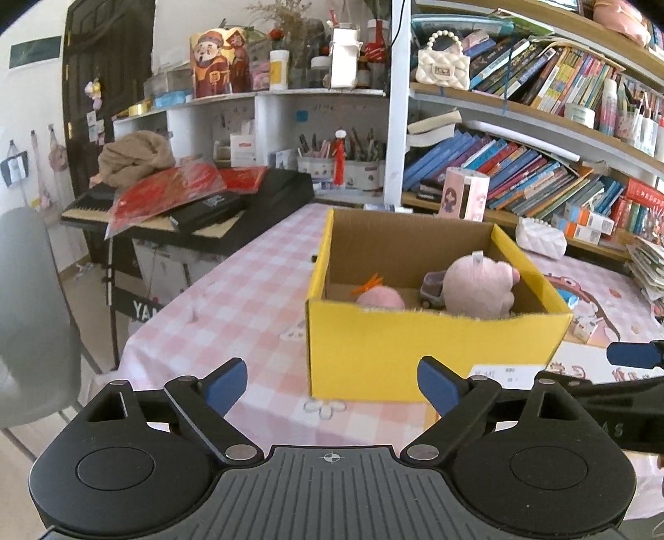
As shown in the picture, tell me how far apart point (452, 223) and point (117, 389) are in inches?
16.39

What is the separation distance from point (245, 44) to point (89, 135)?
4.873 ft

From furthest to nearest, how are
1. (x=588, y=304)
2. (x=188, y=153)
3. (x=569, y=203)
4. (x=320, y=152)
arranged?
(x=188, y=153) → (x=320, y=152) → (x=569, y=203) → (x=588, y=304)

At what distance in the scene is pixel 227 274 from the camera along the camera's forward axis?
0.481 m

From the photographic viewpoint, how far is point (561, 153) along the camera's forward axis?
57.3 centimetres

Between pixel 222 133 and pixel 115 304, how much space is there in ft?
2.781

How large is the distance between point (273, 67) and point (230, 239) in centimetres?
53.8

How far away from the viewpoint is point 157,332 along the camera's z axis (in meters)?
0.356

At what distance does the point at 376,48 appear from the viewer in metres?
0.632

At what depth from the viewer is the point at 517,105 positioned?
0.523 meters

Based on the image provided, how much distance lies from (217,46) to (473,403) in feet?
3.409

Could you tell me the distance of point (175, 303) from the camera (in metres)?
0.411

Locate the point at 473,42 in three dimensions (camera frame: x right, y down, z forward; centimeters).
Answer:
(33.1, -57.9, 50.7)

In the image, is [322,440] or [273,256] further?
[273,256]

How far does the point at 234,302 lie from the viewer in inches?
16.58

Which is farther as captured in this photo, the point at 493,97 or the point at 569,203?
the point at 569,203

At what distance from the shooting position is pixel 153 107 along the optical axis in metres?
0.923

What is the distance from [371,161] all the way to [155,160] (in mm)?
729

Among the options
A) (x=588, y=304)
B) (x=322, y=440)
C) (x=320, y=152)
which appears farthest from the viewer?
(x=320, y=152)

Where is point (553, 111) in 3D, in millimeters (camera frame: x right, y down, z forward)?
(545, -434, 531)

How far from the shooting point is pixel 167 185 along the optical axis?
77.7cm

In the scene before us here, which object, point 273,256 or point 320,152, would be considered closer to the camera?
point 273,256

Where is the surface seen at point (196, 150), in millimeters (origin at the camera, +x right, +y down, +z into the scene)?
(-548, -544, 1065)
